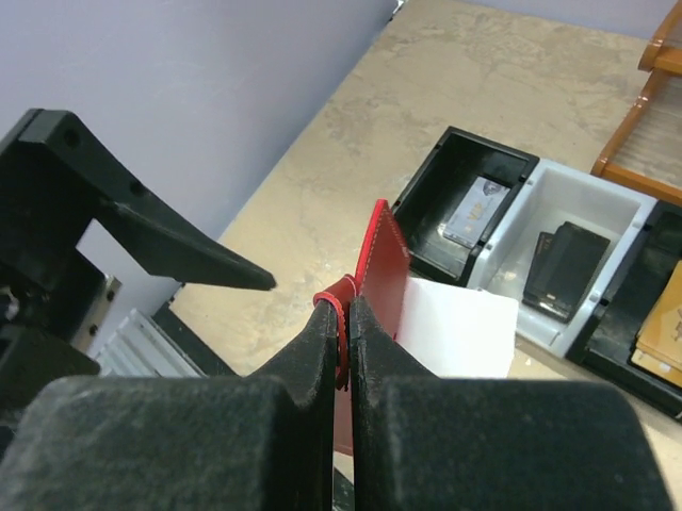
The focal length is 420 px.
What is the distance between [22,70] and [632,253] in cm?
64.5

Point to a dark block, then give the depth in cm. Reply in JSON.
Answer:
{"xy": [565, 267], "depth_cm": 48.0}

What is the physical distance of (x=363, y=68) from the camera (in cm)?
72.4

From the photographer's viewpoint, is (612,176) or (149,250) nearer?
(149,250)

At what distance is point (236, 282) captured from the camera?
22.5 centimetres

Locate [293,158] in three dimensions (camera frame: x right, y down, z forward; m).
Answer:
(-0.091, -0.173, 0.701)

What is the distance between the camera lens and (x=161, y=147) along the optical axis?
0.579 m

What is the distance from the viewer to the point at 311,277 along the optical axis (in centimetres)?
60.5

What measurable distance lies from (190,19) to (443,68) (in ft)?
1.251

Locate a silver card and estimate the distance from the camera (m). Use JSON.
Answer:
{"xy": [474, 213], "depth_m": 0.546}

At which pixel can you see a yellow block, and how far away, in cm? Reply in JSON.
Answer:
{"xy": [661, 320], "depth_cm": 42.7}

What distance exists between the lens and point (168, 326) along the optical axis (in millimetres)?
662

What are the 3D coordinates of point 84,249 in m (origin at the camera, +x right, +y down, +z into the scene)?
(-0.360, -0.016, 0.566)

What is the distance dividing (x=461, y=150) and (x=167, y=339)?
1.692 feet

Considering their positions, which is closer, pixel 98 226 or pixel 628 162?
pixel 628 162

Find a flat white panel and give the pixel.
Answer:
(458, 325)

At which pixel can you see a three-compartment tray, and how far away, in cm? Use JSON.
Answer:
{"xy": [629, 203], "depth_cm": 42.9}

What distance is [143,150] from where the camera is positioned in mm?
562

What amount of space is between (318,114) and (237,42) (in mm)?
177

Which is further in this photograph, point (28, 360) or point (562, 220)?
point (562, 220)

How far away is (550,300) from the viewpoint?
0.474 meters

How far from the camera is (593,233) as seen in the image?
48.5cm
